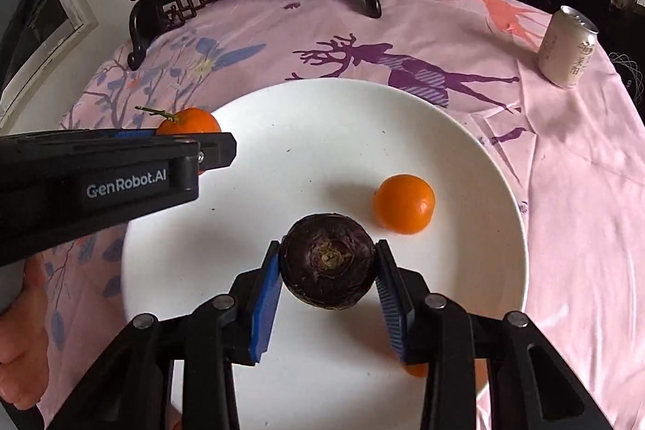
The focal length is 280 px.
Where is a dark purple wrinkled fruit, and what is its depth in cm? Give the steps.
Pixel: (328, 253)
Opposite edges: (280, 261), (373, 261)
Apparent size = 373 - 280 = 93 px
Real size ~ 3.5 cm
Depth = focal length * real size / apparent size = 280 * 3.5 / 93 = 10.5 cm
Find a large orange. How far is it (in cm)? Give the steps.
Pixel: (404, 199)
Opposite edges: (375, 194), (432, 213)
Apparent size = sqrt((432 - 375)**2 + (213 - 194)**2) = 60 px
Real size ~ 3.5 cm
Depth = focal length * real size / apparent size = 280 * 3.5 / 60 = 16.3 cm
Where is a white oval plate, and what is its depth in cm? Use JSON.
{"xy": [328, 398], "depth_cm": 12.5}
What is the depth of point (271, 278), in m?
0.091
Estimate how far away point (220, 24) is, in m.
0.356
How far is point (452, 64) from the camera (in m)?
0.263
